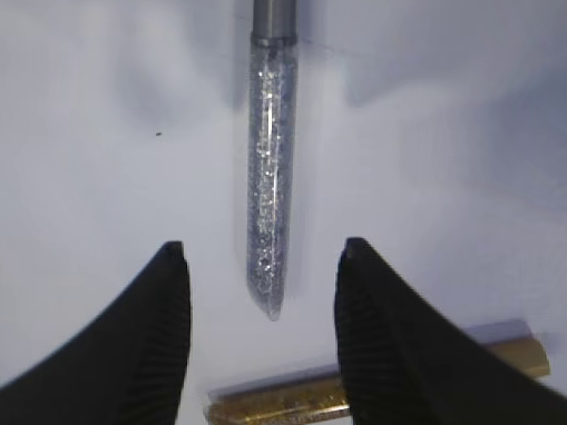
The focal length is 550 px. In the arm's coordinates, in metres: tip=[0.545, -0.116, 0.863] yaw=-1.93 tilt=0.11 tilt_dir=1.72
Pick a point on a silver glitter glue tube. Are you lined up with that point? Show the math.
Silver glitter glue tube: pixel (270, 151)
Spot straight below the gripper: (273, 141)
Gap right in the picture ≈ -0.001 m
Gap up in the picture ≈ -0.004 m
Picture right, in the arm's axes = (cos(yaw), sin(yaw)) = (cos(-1.93), sin(-1.93)) = (-0.352, -0.936)
Picture up, in the arm's axes = (-sin(yaw), cos(yaw)) = (0.936, -0.352)
Move = gap right · picture right + gap up · picture up = -0.001 · (-0.352, -0.936) + (-0.004) · (0.936, -0.352) = (-0.003, 0.002) m
New position = tip + move = (0.545, -0.116) + (-0.003, 0.002) = (0.542, -0.114) m
Distance to move = √((-0.003)² + 0.002²) = 0.004 m
Lined up (within 0.02 m)? 0.004 < 0.02, so yes
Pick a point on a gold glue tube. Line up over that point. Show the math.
Gold glue tube: pixel (305, 402)
Spot straight below the gripper: (273, 141)
Gap right in the picture ≈ 0.015 m
Gap up in the picture ≈ -0.109 m
Picture right, in the arm's axes = (cos(yaw), sin(yaw)) = (cos(-1.93), sin(-1.93)) = (-0.352, -0.936)
Picture up, in the arm's axes = (-sin(yaw), cos(yaw)) = (0.936, -0.352)
Move = gap right · picture right + gap up · picture up = 0.015 · (-0.352, -0.936) + (-0.109) · (0.936, -0.352) = (-0.107, 0.024) m
New position = tip + move = (0.545, -0.116) + (-0.107, 0.024) = (0.438, -0.092) m
Distance to move = √((-0.107)² + 0.024²) = 0.110 m
Lined up before moving (within 0.02 m)? 0.110 ≥ 0.02, so no
